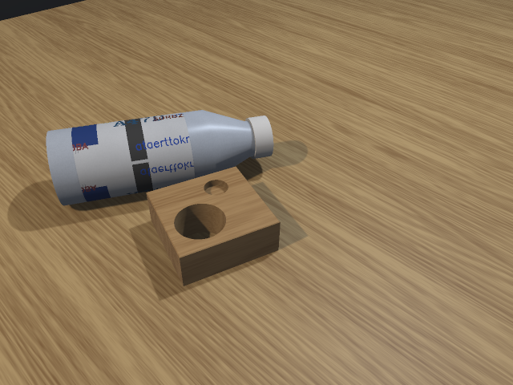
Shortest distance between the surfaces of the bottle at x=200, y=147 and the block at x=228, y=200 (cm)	0.6 centimeters
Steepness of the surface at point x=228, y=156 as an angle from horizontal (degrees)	85 deg
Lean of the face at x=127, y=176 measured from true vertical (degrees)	5 deg
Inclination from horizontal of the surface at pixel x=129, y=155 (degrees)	53 deg
